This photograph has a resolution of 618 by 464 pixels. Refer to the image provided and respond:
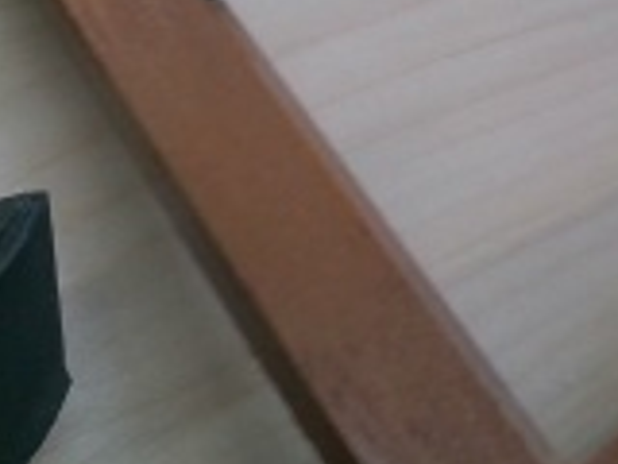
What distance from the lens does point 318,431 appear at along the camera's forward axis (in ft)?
0.25

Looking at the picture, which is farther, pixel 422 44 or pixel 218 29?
pixel 422 44

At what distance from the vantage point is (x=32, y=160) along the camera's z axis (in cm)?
12.5

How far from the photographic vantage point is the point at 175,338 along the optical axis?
4.86 inches

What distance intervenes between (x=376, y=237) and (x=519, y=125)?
0.09 m

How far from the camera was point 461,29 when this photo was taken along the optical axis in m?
0.17

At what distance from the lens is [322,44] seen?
15.5 centimetres

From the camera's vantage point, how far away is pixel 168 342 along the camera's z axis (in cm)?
12.3

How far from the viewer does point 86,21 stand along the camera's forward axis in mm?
89

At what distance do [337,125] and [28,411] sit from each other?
80mm

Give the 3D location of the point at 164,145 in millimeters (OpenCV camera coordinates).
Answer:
(-14, -9, 83)

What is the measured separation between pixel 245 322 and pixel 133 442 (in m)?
0.04

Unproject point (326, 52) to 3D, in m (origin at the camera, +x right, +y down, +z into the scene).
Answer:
(0.003, -0.033, 0.154)

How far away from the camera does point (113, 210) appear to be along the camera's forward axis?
0.417 feet

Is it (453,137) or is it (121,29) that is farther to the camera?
(453,137)

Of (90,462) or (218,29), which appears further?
(90,462)

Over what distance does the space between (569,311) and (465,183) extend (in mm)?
29
